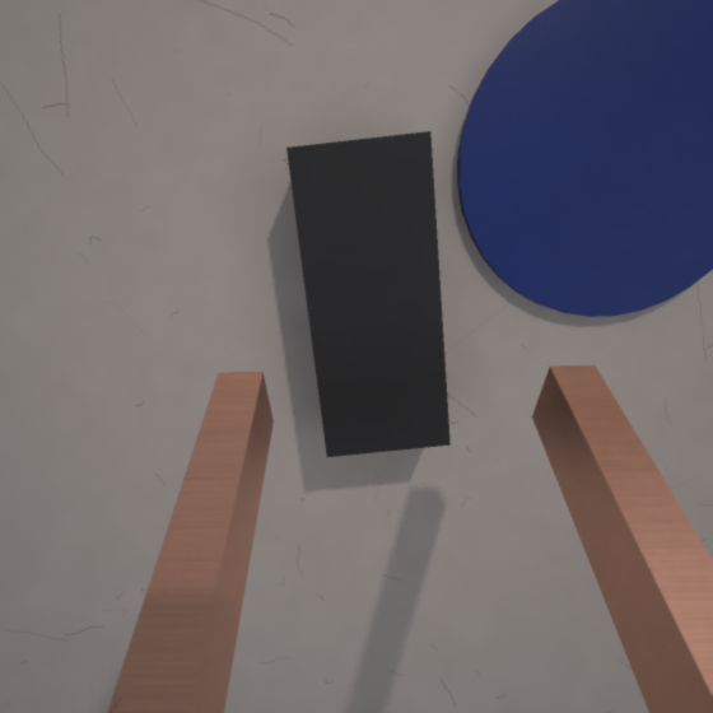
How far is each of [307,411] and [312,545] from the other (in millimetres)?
54

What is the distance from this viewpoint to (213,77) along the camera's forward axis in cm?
13.5

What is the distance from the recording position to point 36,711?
0.189 metres

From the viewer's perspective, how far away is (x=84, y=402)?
158 millimetres

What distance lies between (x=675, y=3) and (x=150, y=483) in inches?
8.82

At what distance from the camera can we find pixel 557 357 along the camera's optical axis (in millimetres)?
155

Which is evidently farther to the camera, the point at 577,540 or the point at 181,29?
the point at 577,540

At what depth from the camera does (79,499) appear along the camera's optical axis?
167 millimetres

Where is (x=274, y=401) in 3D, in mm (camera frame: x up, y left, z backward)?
(-16, 29, -158)

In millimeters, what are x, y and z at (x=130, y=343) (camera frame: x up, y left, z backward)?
(5, 77, -153)

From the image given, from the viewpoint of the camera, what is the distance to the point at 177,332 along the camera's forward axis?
0.153m

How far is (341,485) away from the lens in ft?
0.544

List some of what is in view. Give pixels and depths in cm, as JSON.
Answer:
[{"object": "block", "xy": [373, 290], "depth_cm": 12.6}, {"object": "coaster", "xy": [595, 155], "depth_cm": 13.7}]

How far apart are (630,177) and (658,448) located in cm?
9.5

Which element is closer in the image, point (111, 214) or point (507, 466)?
point (111, 214)

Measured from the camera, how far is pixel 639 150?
5.37 inches

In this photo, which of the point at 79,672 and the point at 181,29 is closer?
the point at 181,29

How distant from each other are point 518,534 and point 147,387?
0.146m
